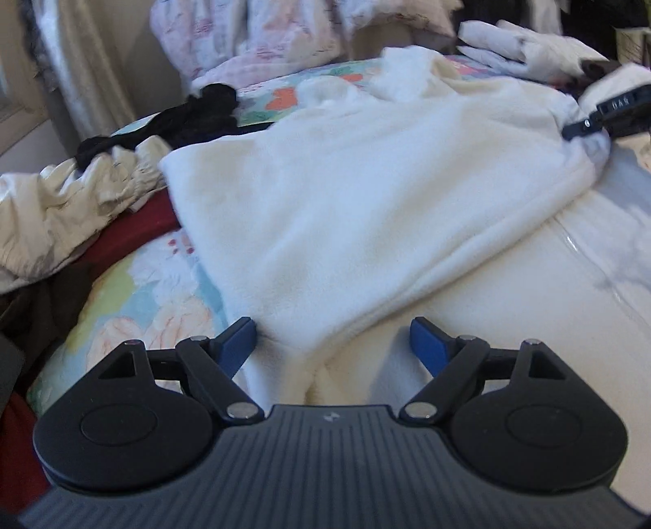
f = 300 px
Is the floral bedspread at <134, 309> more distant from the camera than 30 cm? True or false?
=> False.
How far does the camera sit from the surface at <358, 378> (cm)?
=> 13.5 cm.
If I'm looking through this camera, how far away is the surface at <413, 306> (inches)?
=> 6.2 in.
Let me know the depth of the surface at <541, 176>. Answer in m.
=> 0.196 m.
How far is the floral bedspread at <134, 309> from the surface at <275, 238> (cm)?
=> 12.2 cm.
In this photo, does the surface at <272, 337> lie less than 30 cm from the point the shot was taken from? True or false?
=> True.
